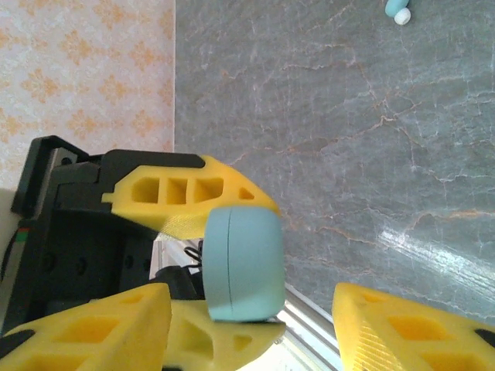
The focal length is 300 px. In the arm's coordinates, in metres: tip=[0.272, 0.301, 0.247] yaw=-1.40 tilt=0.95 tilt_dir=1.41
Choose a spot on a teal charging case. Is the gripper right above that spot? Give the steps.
Teal charging case: pixel (244, 263)
Spot straight below the gripper: (251, 296)
Gap right in the image ~ -0.004 m
Gap up in the image ~ 0.010 m
Image right, in the arm's axes = (cos(yaw), sin(yaw)) = (cos(-1.40), sin(-1.40)) = (0.170, -0.985)
Image up, in the arm's axes = (-sin(yaw), cos(yaw)) = (0.985, 0.170)
Move = gap right * image right + gap up * image up = -0.004 * (0.170, -0.985) + 0.010 * (0.985, 0.170) = (0.009, 0.006) m
New position = tip + move = (0.272, 0.301) + (0.009, 0.006) = (0.281, 0.307) m
Length of the move = sqrt(0.009**2 + 0.006**2) = 0.011 m
Lined up (within 0.02 m)? 0.011 < 0.02, so yes
